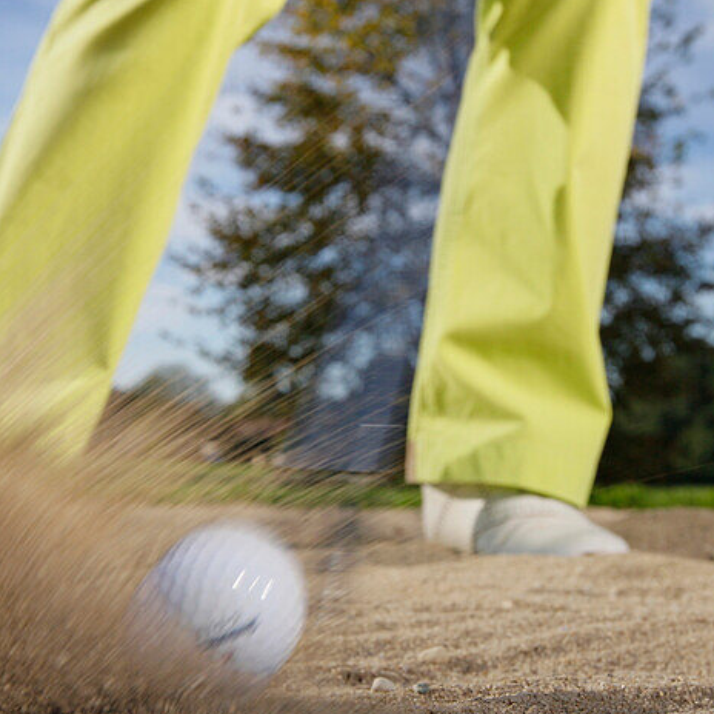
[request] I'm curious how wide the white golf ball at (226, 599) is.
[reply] About 4.4 cm, judging by the image.
